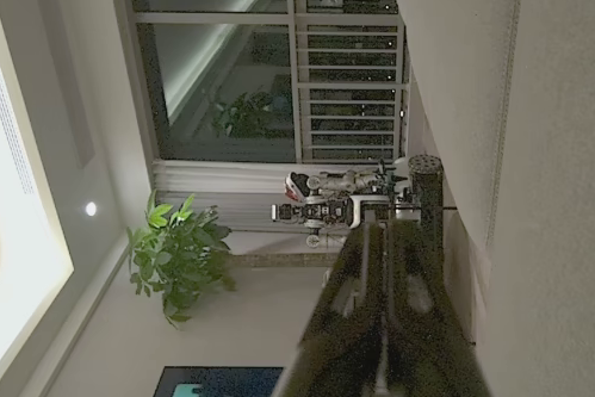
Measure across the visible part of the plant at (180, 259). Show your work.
Actual size ≈ 62.5 cm
Edge pixels: (132, 265), (228, 254)
Size in the image = √((228 − 132)² + (265 − 254)²) = 97 px
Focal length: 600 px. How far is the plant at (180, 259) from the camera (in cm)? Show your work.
Depth = focal length × actual size / size in the image = 600 × 62.5 / 97 = 386.6 cm
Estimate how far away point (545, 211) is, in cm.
34.0
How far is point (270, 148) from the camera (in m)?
4.504
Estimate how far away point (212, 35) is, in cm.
414.2
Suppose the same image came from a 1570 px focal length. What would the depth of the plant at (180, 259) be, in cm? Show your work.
Depth = focal length × actual size / size in the image = 1570 × 62.5 / 97 = 1011.6 cm
